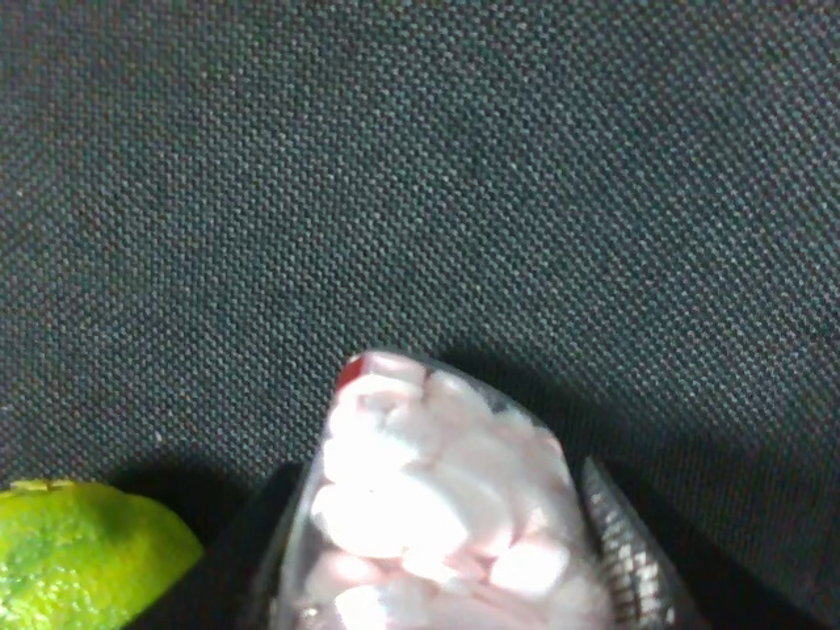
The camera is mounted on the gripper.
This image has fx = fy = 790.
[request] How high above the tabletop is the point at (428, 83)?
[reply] Approximately 0.0 centimetres.
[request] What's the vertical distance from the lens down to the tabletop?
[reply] Approximately 15.5 centimetres.
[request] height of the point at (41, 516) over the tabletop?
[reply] Approximately 3.4 centimetres.
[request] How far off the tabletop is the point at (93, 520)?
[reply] Approximately 3.2 centimetres.
